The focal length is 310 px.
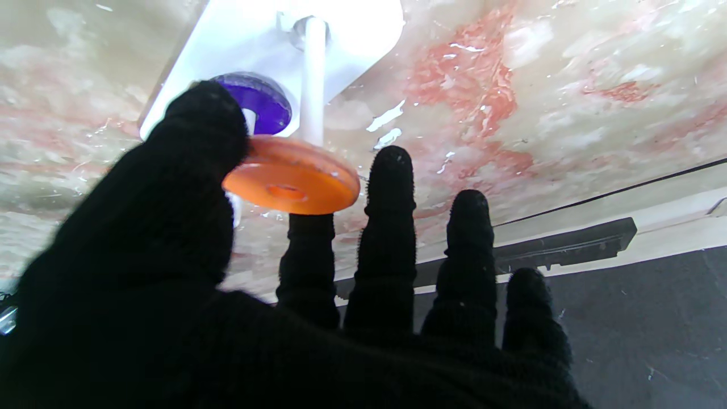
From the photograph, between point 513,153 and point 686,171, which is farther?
point 686,171

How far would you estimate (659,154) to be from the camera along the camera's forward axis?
0.351 metres

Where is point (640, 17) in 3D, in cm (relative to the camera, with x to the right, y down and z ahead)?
(17.2, -11.4, 18.9)

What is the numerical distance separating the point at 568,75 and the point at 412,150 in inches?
5.29

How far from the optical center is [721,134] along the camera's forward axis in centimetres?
32.3

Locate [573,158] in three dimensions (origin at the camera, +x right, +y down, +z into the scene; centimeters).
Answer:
(22.9, -4.6, 34.1)

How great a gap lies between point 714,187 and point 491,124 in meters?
0.318

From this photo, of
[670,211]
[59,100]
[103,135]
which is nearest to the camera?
[59,100]

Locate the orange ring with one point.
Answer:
(291,183)

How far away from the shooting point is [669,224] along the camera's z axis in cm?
37.3

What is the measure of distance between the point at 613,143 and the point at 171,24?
15.56 inches

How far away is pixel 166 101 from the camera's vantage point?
21.1 cm

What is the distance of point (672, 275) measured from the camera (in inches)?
13.82

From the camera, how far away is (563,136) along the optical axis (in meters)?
0.299

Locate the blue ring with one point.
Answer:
(255,101)

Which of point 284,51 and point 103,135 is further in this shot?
point 103,135

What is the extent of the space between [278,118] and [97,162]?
194 millimetres

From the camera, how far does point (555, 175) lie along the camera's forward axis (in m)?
0.376

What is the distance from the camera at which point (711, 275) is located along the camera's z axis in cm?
32.7
